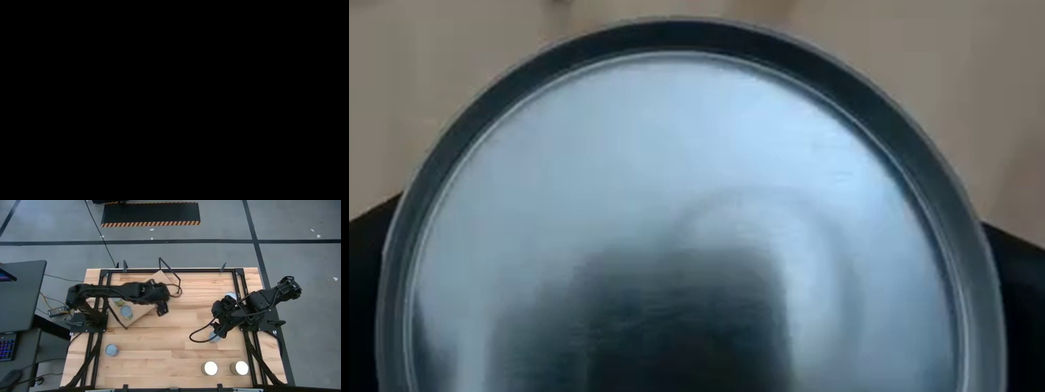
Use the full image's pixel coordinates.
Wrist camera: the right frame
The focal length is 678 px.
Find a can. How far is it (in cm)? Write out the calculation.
Pixel: (687, 249)
Edge pixels: (387, 246), (985, 246)
Size in the image = 985 − 387 = 598 px
Actual size ≈ 7.0 cm
Distance from the camera = focal length × actual size / size in the image = 678 × 7.0 / 598 = 7.9 cm
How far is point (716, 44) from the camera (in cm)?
9.1
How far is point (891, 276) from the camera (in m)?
0.08
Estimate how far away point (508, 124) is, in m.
0.09
